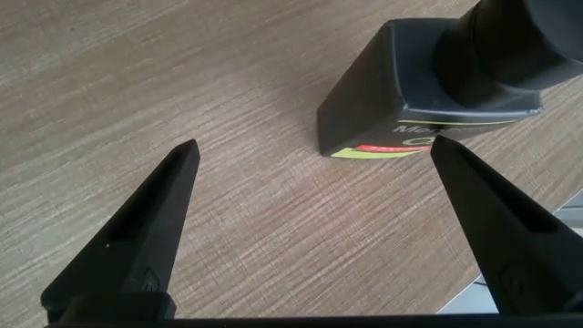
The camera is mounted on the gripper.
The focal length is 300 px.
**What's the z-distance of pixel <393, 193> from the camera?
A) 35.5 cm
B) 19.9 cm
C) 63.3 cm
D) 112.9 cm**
B

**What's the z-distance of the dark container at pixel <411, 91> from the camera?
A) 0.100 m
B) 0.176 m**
A

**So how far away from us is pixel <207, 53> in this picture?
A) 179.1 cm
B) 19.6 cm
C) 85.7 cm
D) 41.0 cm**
B

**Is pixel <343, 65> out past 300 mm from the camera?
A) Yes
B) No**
B

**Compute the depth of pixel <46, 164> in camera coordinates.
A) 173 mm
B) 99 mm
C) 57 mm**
A

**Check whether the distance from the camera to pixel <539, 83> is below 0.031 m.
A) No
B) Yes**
A

